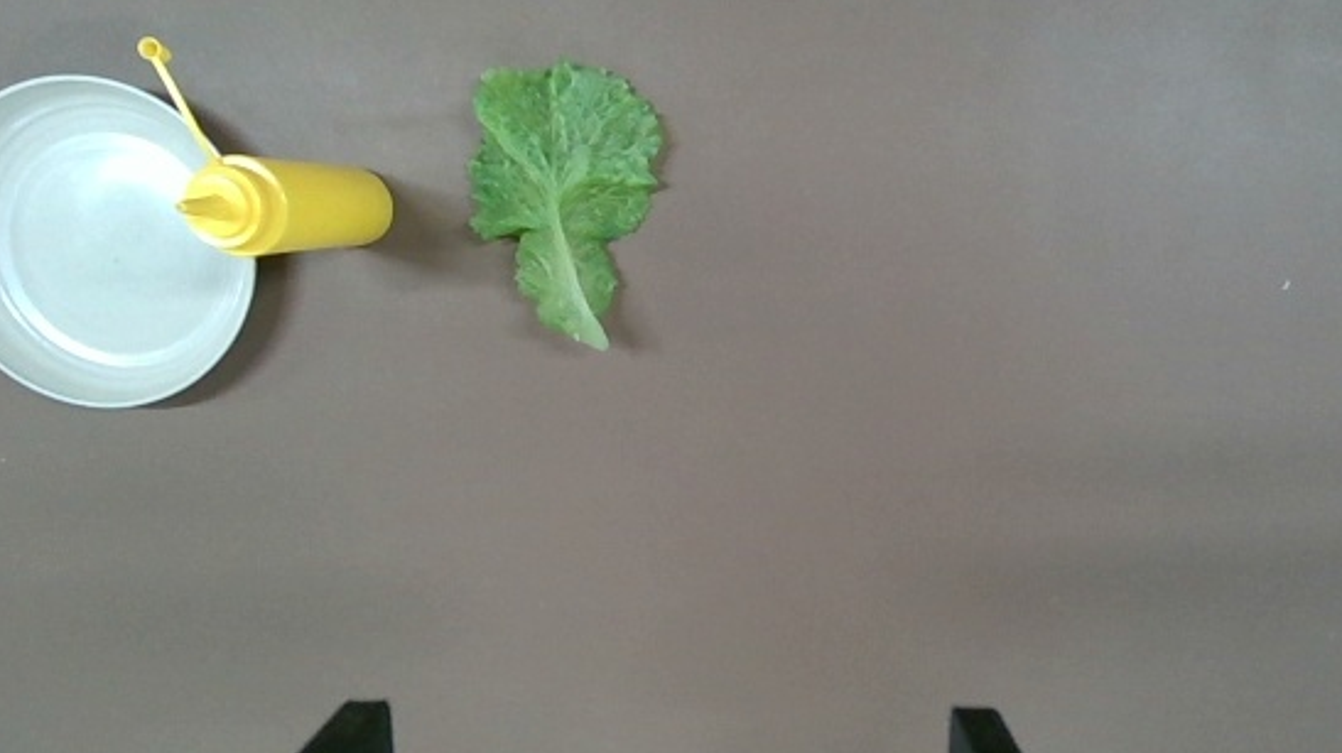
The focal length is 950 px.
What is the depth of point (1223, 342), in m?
0.586
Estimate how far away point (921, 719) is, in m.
0.630
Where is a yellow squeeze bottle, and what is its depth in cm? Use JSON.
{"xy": [249, 207], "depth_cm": 43.6}
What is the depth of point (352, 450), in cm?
60.9
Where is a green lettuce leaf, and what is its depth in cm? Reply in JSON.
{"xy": [565, 160], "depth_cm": 55.9}
